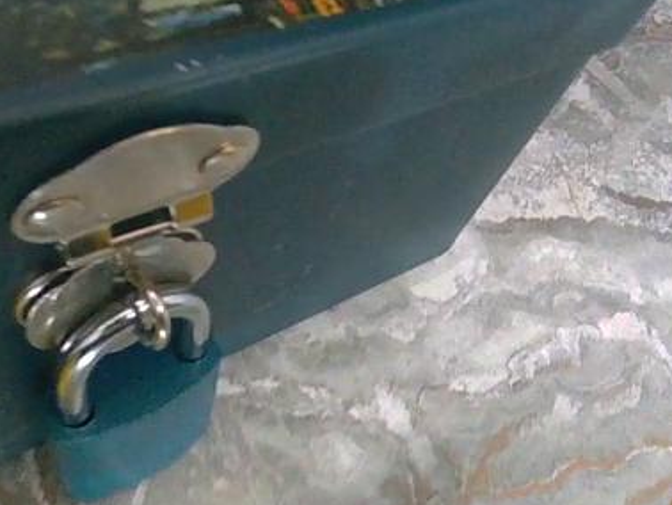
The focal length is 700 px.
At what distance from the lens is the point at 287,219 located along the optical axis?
0.306 ft

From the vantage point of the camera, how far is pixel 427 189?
11.4cm

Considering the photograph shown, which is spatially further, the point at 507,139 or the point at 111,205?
the point at 507,139

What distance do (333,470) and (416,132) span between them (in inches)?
2.30

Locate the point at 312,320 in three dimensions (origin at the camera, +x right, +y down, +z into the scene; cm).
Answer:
(-0.5, 1.3, 13.2)

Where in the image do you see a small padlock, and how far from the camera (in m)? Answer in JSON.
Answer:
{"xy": [132, 404], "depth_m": 0.090}

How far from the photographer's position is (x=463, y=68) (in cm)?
8.1

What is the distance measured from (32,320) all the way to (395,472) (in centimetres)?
7.1

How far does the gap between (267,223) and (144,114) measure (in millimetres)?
34

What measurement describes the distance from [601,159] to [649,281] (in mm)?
37

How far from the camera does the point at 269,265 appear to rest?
102mm

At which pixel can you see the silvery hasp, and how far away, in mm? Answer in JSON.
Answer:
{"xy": [132, 192], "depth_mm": 64}

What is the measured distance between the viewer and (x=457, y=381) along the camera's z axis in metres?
0.134

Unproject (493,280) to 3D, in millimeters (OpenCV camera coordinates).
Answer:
(33, 6, 150)

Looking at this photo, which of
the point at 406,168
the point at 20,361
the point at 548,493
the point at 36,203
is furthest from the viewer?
the point at 548,493

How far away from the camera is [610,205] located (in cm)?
17.4

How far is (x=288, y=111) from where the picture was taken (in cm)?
6.9

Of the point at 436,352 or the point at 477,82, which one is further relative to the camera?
the point at 436,352

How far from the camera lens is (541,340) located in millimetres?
145

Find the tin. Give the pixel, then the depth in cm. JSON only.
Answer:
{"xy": [264, 75], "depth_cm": 6.2}
